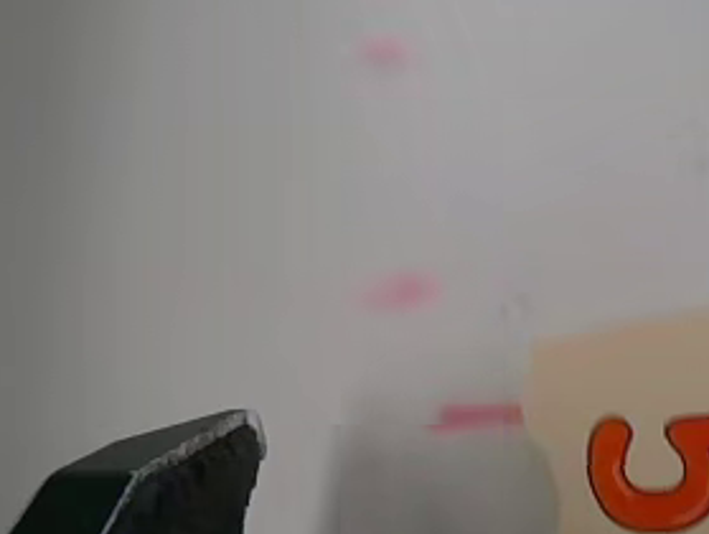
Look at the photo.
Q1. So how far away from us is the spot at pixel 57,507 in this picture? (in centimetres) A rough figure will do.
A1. 7 centimetres

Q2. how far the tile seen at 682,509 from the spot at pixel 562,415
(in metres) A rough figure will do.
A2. 0.02 metres

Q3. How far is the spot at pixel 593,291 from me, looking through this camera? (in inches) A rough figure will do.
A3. 5 inches

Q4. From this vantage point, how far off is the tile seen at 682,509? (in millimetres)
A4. 104 millimetres

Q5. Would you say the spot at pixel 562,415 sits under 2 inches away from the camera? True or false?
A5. false

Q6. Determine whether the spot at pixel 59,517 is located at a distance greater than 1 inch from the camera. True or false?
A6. true

